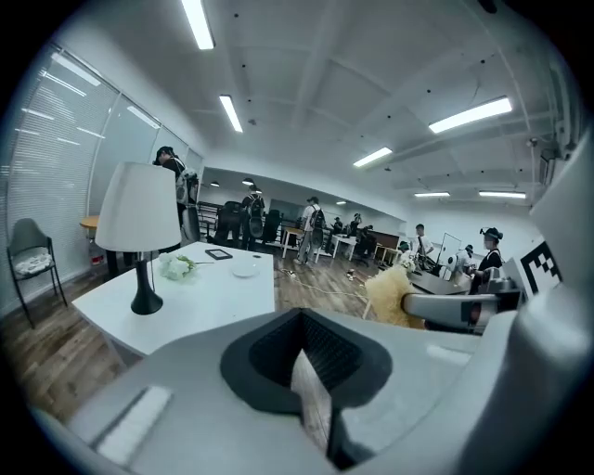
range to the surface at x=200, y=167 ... 334.3 centimetres
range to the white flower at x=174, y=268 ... 39.2 centimetres
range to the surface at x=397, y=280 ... 13.9 centimetres
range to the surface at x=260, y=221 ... 300.6 centimetres
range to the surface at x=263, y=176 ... 394.1 centimetres
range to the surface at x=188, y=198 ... 116.2 centimetres
